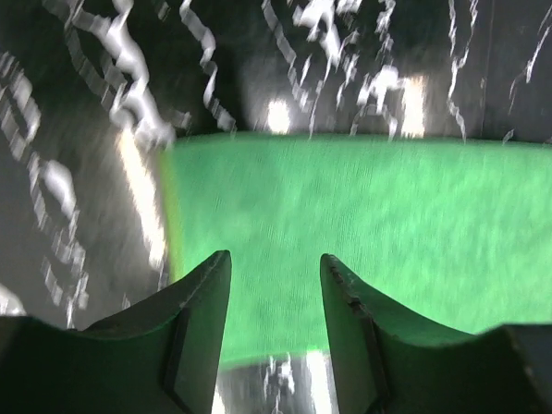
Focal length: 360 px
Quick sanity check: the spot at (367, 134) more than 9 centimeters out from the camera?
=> Yes.
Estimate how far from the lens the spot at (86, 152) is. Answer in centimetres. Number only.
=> 18.5
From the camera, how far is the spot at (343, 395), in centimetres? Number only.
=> 10.0
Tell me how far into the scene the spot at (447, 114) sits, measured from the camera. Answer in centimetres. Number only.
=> 21.1
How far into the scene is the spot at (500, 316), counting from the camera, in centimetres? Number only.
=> 26.1
